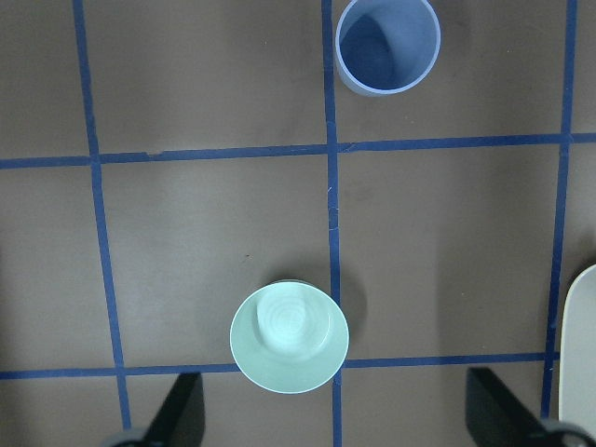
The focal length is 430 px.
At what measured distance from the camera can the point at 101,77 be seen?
0.430 meters

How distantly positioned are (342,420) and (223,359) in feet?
0.508

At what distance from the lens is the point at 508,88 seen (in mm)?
429

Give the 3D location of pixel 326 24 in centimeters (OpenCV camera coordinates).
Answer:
(2.2, -19.1, 42.0)

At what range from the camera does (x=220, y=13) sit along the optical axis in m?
0.417

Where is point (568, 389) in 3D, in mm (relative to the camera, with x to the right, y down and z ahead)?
(299, 191, 482)

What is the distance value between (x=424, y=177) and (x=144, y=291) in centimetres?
32.3

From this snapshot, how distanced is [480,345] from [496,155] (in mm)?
211

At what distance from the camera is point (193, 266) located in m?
0.465

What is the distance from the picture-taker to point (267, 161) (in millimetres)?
444

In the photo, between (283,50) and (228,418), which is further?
(228,418)

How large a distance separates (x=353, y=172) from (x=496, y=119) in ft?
0.503

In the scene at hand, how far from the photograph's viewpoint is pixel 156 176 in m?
0.448

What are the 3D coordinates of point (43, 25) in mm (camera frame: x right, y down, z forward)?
(-256, -192, 421)

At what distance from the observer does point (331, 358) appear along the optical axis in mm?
452

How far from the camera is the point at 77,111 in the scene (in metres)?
0.436

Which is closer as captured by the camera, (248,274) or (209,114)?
(209,114)

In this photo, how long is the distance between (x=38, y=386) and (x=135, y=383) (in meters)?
0.113

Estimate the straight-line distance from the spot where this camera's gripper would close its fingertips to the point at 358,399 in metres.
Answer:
0.367

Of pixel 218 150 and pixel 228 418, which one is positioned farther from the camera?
pixel 228 418

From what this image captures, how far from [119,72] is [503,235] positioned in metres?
0.429

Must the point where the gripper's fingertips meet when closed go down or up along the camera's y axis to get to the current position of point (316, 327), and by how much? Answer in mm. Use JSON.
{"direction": "down", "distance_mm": 58}

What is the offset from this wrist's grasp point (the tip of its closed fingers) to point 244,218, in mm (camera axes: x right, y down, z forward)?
(-73, -62, 295)

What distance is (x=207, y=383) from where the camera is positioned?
491 millimetres

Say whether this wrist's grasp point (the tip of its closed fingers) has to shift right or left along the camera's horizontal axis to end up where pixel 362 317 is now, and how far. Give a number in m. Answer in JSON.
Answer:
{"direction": "right", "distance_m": 0.054}
